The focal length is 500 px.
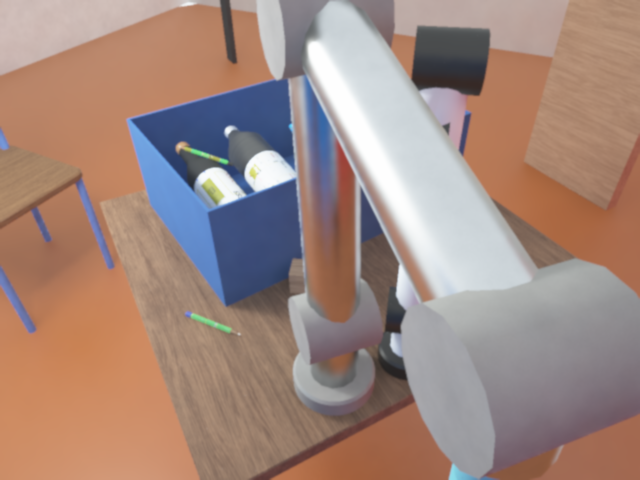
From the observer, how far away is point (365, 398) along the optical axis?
76.7 centimetres

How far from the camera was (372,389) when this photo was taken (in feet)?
2.58

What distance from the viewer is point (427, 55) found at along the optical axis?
1.748 ft

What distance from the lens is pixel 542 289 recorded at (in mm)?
277

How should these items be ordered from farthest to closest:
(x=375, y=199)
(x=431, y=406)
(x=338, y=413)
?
1. (x=338, y=413)
2. (x=375, y=199)
3. (x=431, y=406)

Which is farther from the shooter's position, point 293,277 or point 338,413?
point 293,277

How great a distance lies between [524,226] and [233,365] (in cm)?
69.6

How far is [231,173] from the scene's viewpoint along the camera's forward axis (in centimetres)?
127.4

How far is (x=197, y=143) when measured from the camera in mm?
1174

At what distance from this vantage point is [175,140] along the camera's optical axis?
113.8 centimetres

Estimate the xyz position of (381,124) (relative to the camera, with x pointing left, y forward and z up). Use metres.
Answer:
(-0.044, 0.363, 0.083)

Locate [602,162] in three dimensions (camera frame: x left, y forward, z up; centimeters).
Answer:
(-126.9, 226.6, 34.8)

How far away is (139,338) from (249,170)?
1033 mm

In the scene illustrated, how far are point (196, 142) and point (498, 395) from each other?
1.05 meters

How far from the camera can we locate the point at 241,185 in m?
1.25

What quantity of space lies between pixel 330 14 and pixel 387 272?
25.16 inches

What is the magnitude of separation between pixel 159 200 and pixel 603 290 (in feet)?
3.14

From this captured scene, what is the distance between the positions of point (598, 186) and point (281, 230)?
1.97 metres

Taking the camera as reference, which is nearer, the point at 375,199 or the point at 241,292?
the point at 375,199

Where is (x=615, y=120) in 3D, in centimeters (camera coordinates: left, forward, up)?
(-125.9, 214.9, 50.9)

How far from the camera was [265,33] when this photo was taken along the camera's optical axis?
1.638 ft

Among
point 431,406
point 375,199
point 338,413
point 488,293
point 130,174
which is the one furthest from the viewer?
point 130,174

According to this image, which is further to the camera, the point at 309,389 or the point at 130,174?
the point at 130,174
